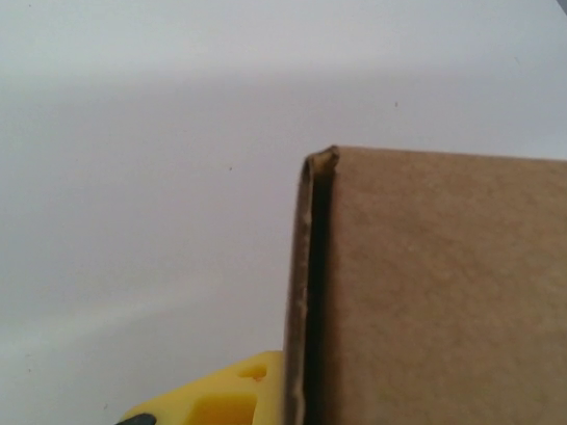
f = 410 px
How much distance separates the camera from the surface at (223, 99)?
12.0 inches.
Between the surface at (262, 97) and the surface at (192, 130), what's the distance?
2.6 inches.
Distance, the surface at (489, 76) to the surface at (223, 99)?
12.0 inches.
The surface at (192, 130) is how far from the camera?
11.2 inches.
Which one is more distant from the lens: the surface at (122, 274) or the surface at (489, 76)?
The surface at (489, 76).
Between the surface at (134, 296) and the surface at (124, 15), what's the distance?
8.3 inches.
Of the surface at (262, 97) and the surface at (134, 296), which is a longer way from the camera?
The surface at (262, 97).
